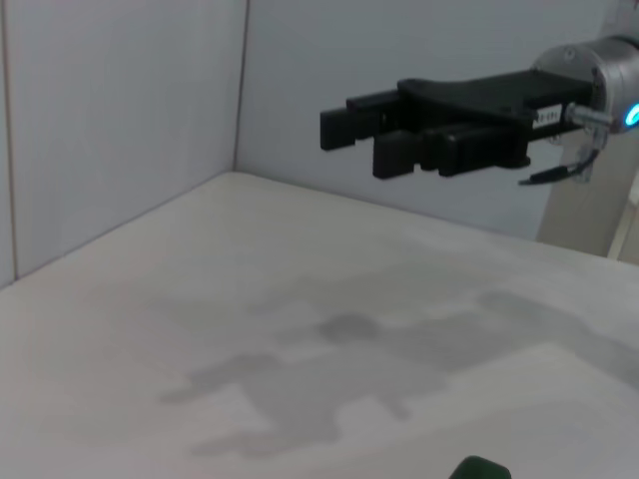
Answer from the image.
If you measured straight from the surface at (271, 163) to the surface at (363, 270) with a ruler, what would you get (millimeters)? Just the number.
274

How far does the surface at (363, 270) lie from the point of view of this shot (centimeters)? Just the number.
57.2

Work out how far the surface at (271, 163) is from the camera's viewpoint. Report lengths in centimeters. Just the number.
79.0

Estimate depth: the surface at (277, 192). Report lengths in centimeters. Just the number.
74.8

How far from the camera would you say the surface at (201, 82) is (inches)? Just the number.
26.4

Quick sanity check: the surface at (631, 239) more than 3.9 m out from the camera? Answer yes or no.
No

